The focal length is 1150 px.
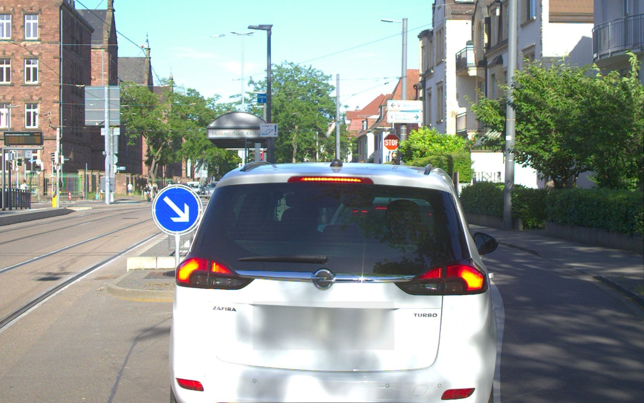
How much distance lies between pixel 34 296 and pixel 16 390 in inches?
278

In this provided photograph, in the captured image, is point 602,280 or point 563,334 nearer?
point 563,334

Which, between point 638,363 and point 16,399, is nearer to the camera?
point 16,399

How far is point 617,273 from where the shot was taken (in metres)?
19.8

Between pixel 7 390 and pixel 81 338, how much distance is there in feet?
9.55

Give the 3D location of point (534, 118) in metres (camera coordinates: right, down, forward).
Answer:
(6.51, -2.37, 34.89)

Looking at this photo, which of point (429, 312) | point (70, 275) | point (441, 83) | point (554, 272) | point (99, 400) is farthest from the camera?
point (441, 83)

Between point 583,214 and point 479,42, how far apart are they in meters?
36.5

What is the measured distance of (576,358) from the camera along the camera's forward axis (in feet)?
34.6

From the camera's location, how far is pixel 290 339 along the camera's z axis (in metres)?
5.96

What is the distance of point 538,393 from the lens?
8.72 meters

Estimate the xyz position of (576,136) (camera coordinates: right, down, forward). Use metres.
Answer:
(6.87, -1.63, 30.82)

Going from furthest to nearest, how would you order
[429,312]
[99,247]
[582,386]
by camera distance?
[99,247]
[582,386]
[429,312]

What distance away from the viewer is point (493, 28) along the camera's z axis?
63935mm

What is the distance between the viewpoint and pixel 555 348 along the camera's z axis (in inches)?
438

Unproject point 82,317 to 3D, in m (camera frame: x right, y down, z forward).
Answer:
(-2.64, 1.33, 12.80)

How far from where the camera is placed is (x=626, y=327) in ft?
41.7

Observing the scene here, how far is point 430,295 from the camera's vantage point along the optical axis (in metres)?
5.76

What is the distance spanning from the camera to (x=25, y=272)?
19285 millimetres

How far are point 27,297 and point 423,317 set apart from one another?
33.9ft

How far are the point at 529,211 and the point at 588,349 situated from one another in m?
23.3

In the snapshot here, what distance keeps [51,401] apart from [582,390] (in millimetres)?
4000

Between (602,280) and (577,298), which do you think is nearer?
(577,298)
